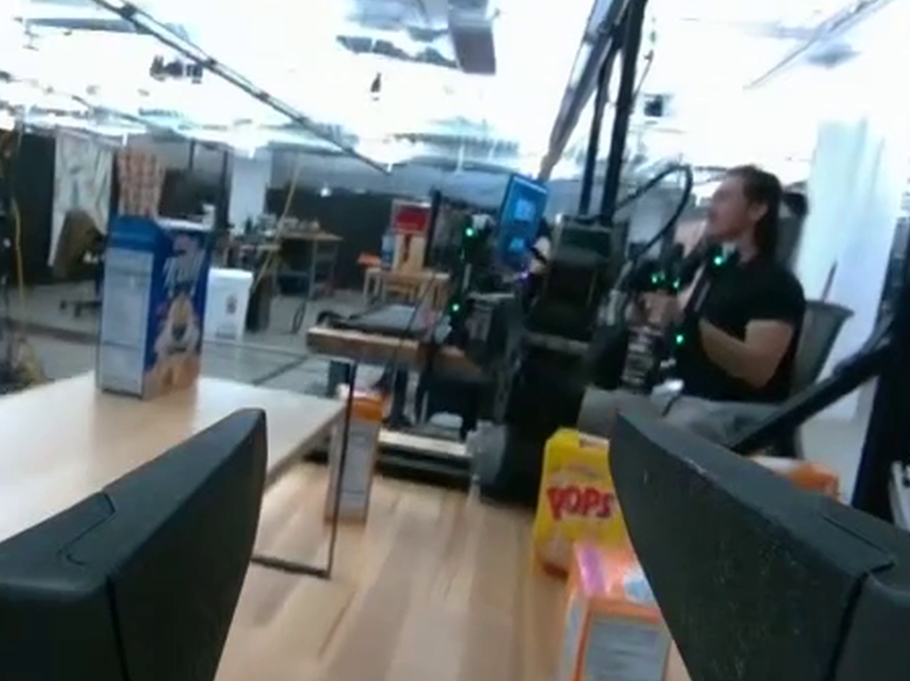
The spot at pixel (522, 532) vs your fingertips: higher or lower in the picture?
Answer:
lower
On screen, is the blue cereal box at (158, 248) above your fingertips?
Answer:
yes
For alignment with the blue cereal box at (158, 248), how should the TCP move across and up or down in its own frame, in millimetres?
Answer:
left: 165 millimetres, then down: 47 millimetres
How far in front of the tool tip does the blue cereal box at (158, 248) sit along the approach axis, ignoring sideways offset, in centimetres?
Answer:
about 34.0 centimetres
